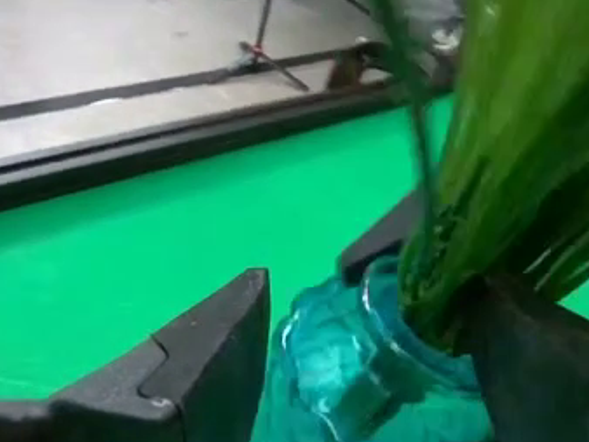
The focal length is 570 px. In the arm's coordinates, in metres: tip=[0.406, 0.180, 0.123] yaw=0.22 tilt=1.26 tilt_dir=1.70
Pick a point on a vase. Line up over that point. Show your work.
Vase: pixel (372, 430)
Where the gripper would land: (332, 350)
Error right in the picture ~ 0.012 m
Error up in the picture ~ -0.010 m
Picture right, in the arm's axes = (cos(yaw), sin(yaw)) = (cos(0.22), sin(0.22)) = (0.976, 0.218)
Picture up, in the arm's axes = (-sin(yaw), cos(yaw)) = (-0.218, 0.976)
Move = error right * picture right + error up * picture up = 0.012 * (0.976, 0.218) + (-0.010) * (-0.218, 0.976) = (0.014, -0.007) m
New position = tip + move = (0.406, 0.180) + (0.014, -0.007) = (0.420, 0.173) m
Length of the move = sqrt(0.014**2 + (-0.007)**2) = 0.016 m
Lined up before the move (within 0.02 m)? 0.016 < 0.02, so yes
